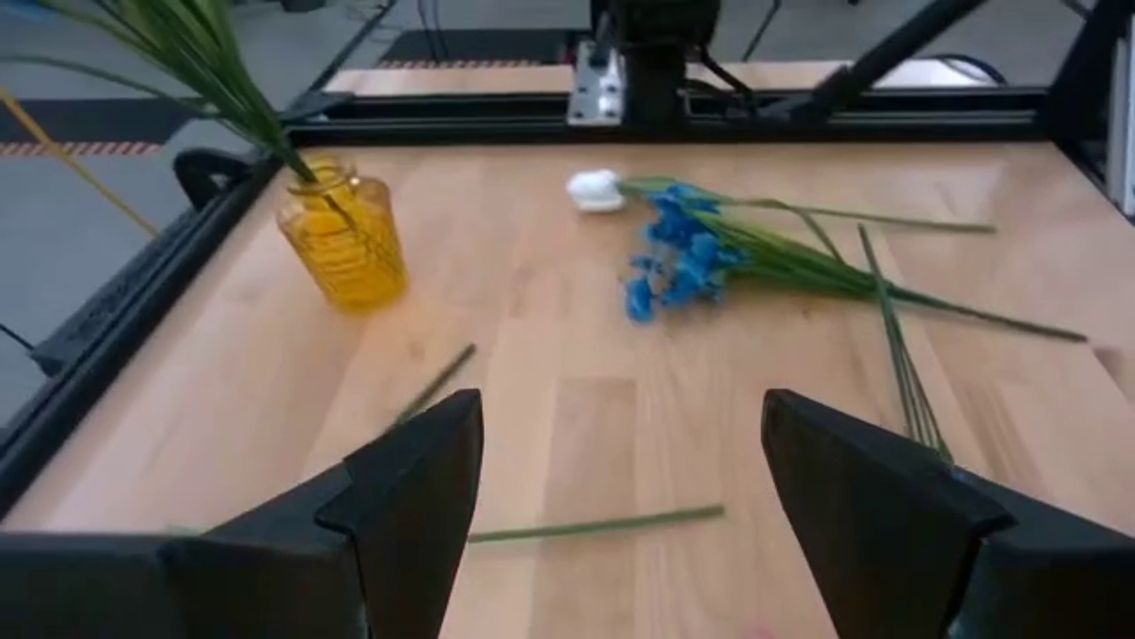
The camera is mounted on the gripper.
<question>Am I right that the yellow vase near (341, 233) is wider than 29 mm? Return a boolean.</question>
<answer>True</answer>
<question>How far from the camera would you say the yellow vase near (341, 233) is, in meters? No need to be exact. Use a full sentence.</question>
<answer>The yellow vase near (341, 233) has a depth from the camera of 0.36 m.</answer>
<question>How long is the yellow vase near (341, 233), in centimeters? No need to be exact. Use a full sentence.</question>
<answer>The true length of the yellow vase near (341, 233), not its pixel size, is 11 cm.</answer>
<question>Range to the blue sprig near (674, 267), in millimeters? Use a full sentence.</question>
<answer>Looking through the camera, the blue sprig near (674, 267) is about 395 mm away.</answer>
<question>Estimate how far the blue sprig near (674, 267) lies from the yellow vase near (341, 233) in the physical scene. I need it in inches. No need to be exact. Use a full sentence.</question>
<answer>The blue sprig near (674, 267) lies at a distance from the yellow vase near (341, 233) of about 9 in.</answer>
